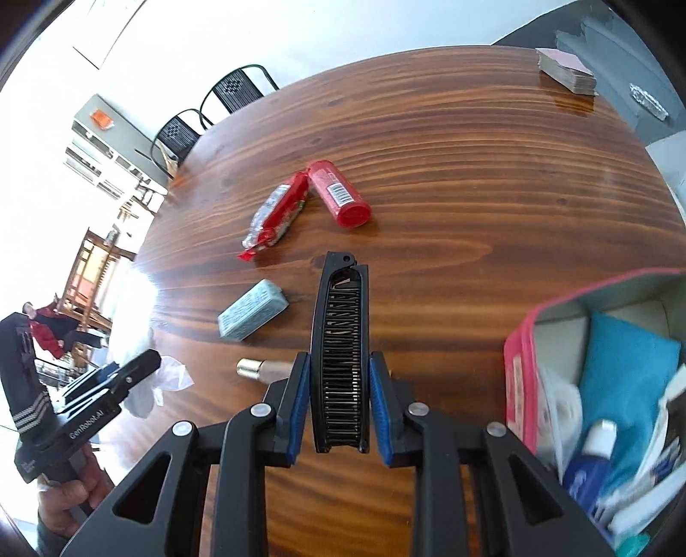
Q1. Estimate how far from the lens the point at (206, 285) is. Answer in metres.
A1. It's 0.299 metres away.

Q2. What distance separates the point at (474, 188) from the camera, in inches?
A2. Looks like 7.8 inches.

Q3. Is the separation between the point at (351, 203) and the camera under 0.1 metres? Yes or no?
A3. no

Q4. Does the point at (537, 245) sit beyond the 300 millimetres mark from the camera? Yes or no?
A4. no

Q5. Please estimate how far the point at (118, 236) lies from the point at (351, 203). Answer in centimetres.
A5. Straight line: 376.1 centimetres.

